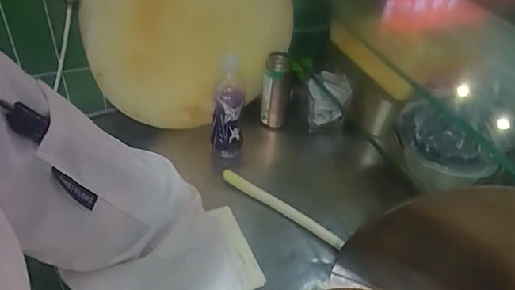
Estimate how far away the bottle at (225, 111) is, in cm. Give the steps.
Endpoints: (232, 53), (226, 158)
Actual span ~ 21.5 cm
Apparent span = sqrt((232 - 226)**2 + (158 - 53)**2) = 105 px
Focal length ~ 450 px
Distance from the camera = focal length * actual span / apparent span = 450 * 21.5 / 105 = 92.1 cm
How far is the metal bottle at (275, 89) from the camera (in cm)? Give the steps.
Endpoints: (279, 51), (273, 127)
Actual span ~ 17.1 cm
Apparent span = sqrt((279 - 273)**2 + (127 - 51)**2) = 76 px
Distance from the camera = focal length * actual span / apparent span = 450 * 17.1 / 76 = 101.3 cm
